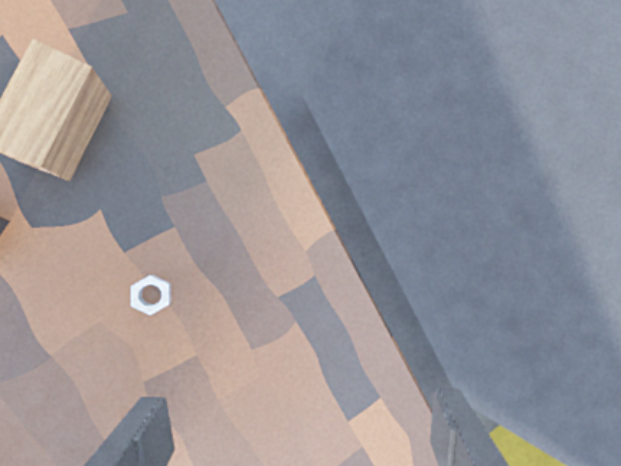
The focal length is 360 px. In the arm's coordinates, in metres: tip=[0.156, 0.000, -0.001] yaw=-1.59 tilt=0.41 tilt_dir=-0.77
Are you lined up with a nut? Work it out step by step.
Nut: at (139, 299)
Where the gripper would land: (269, 352)
Offset right in the picture ≈ -0.062 m
Offset up in the picture ≈ 0.033 m
Picture right, in the arm's axes = (cos(yaw), sin(yaw)) = (cos(-1.59), sin(-1.59)) = (-0.019, -1.000)
Picture up, in the arm's axes = (-sin(yaw), cos(yaw)) = (1.000, -0.019)
Move = offset right × picture right + offset up × picture up = -0.062 × (-0.019, -1.000) + 0.033 × (1.000, -0.019) = (0.034, 0.061) m
New position = tip + move = (0.156, 0.000) + (0.034, 0.061) = (0.190, 0.061) m
Length of the move = √(0.034² + 0.061²) = 0.070 m
Lined up (within 0.02 m)? 0.070 ≥ 0.02, so no
